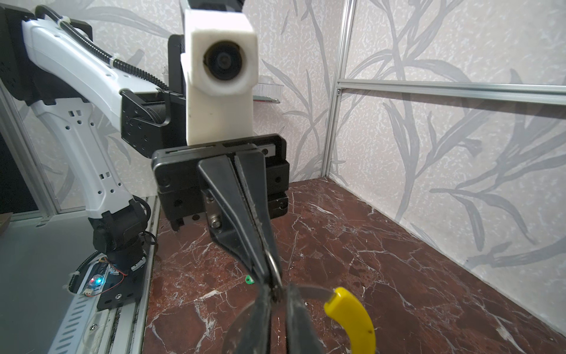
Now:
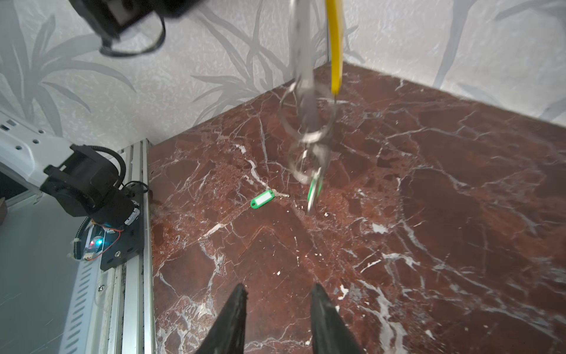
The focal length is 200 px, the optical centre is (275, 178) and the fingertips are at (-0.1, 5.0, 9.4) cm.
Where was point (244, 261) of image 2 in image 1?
[232, 330]
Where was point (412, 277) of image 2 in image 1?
out of view
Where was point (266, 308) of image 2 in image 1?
out of view
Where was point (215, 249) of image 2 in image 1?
[208, 313]
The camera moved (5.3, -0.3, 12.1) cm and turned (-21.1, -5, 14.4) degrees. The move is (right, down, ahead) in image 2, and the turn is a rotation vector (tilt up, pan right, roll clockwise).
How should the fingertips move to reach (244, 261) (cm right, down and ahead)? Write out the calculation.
Match in image 1: (232, 330)
Lens distortion: small, but non-square pixels can throw off triangulation
Depth ~ 30.6 cm
Right of the camera ~ -4.7 cm
Down from the camera ~ 11.9 cm
From the fingertips = (right, down, depth) - fingertips = (-4.7, 11.9, 30.6) - (-0.1, 5.0, 9.4) = (-4.6, 6.9, 21.2) cm
Is that point where the fingertips would close? no
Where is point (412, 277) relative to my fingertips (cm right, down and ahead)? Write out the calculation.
Match in image 1: out of view, so can't triangulate
Depth ~ 24.6 cm
Right of the camera ~ 16.9 cm
Down from the camera ~ 11.5 cm
From the fingertips = (right, down, depth) - fingertips = (16.9, 11.5, 24.6) - (-0.1, 5.0, 9.4) = (17.0, 6.5, 15.2) cm
Is that point where the fingertips would close? no
